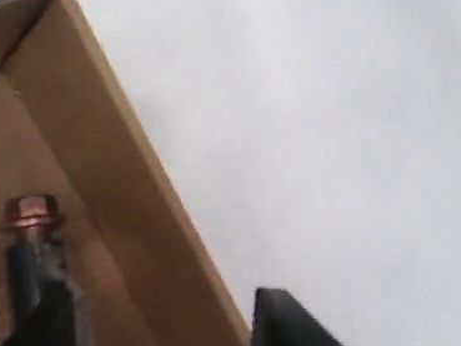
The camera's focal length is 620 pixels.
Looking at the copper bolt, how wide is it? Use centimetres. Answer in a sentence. That'd be about 1.9 cm.
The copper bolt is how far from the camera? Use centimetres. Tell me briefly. Somewhere near 21.1 cm.
